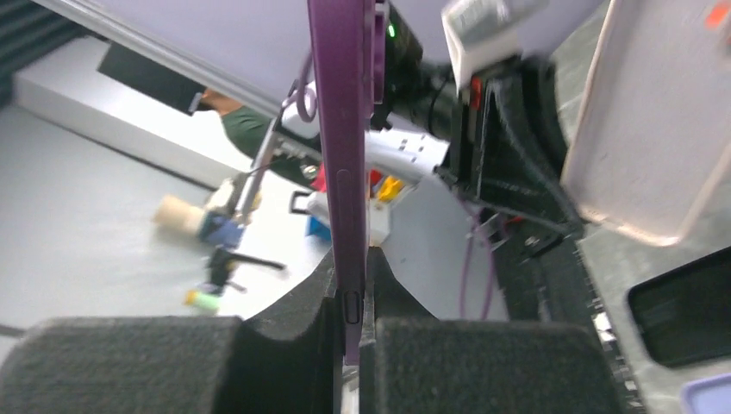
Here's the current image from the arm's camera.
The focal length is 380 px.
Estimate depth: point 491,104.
~9.8 inches
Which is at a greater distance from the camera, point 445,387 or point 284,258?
point 284,258
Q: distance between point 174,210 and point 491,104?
~115.1 inches
